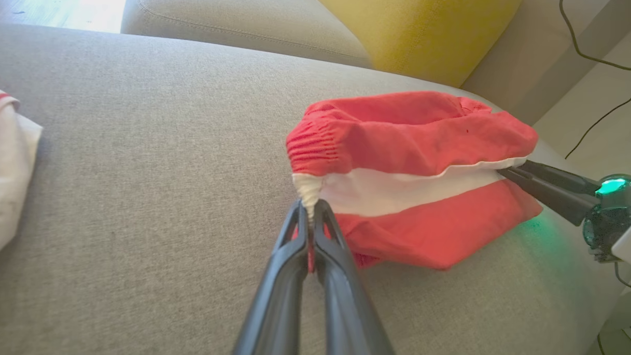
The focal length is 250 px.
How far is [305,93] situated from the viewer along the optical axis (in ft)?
0.980

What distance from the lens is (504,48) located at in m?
0.740

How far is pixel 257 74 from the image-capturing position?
29.5 cm

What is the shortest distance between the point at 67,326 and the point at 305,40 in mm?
625

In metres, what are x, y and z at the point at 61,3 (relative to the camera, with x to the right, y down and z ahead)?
(-1.104, -0.760, 1.021)

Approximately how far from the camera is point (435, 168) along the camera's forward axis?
17.9cm

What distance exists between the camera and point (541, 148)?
1.687ft

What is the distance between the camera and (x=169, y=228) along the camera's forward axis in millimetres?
140

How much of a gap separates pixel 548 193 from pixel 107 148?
1.186ft

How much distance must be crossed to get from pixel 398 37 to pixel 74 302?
0.795 meters

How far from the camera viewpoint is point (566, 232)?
316mm

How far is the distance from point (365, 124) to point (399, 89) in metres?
0.344

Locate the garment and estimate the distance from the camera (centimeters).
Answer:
[413, 142], 15.1 centimeters

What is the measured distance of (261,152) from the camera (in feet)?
0.671

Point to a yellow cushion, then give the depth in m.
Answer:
(418,23), 0.646 m

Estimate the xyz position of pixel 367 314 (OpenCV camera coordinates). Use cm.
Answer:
(1.3, 3.3, 6.0)

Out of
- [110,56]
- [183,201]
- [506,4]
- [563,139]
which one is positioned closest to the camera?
[183,201]

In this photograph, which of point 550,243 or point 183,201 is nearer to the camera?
point 183,201

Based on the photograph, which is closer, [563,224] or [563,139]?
[563,224]
